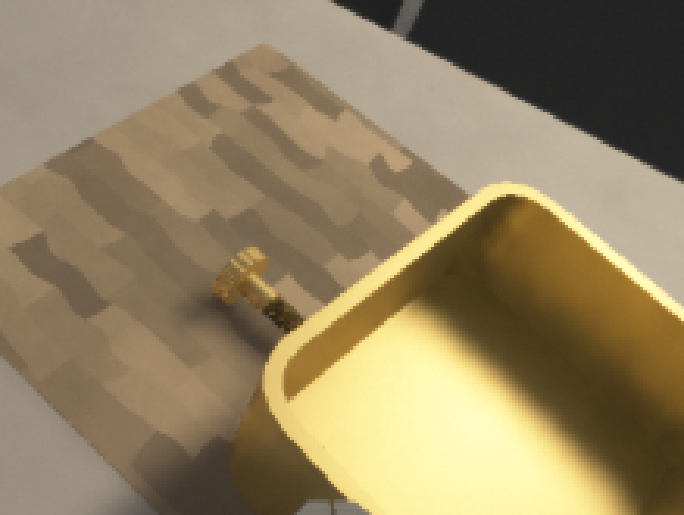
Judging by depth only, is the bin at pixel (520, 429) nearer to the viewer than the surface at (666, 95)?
Yes
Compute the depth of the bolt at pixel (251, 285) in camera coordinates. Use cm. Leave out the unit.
34.3
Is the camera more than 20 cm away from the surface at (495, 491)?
Yes
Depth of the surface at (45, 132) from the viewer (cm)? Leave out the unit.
38.7
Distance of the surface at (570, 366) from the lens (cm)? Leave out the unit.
39.1
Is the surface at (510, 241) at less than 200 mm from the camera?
No
